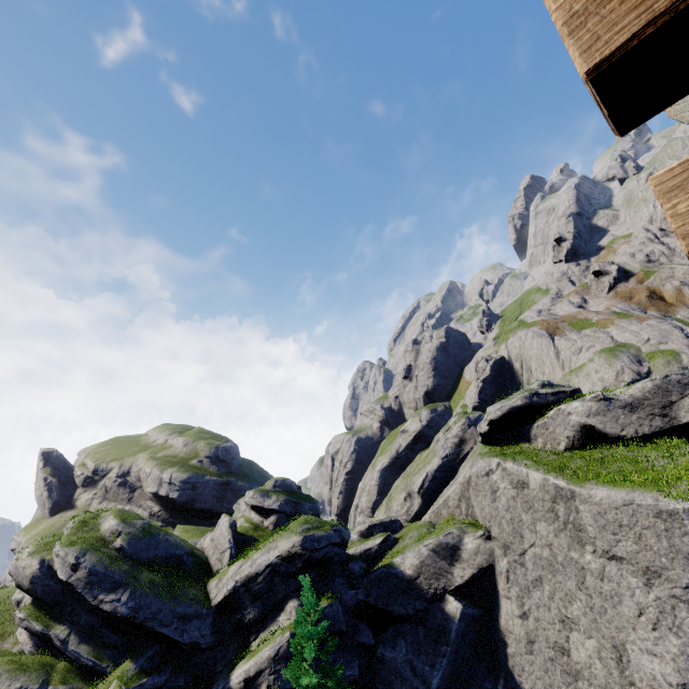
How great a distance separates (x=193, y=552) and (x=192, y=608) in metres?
6.71

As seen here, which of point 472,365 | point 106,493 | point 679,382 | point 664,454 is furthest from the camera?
point 472,365

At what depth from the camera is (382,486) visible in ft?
201

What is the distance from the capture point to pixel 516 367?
56.5 metres

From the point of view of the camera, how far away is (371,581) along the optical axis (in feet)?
98.3

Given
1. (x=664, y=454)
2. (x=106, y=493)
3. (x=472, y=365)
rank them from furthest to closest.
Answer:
1. (x=472, y=365)
2. (x=106, y=493)
3. (x=664, y=454)

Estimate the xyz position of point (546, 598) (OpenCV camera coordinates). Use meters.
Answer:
(14.18, 17.81, 24.20)

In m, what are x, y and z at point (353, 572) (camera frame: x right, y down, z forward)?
(0.77, 19.26, 29.14)

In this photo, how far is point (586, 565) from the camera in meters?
21.3

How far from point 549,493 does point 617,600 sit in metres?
6.42

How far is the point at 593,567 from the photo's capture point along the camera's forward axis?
2084 cm

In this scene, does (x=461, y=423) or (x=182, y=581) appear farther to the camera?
(x=461, y=423)

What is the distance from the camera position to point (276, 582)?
27188mm

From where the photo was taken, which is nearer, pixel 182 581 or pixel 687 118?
pixel 687 118

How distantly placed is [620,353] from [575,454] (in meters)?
20.9

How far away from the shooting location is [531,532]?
25641mm

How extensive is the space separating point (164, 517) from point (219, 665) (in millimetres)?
31314

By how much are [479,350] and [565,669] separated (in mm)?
61540

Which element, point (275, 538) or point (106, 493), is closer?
point (275, 538)

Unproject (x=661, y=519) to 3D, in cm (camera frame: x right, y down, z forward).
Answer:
(1659, 916, 1803)

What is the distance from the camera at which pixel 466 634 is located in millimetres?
28078

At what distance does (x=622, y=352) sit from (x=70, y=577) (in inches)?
2324

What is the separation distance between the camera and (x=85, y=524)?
1227 inches
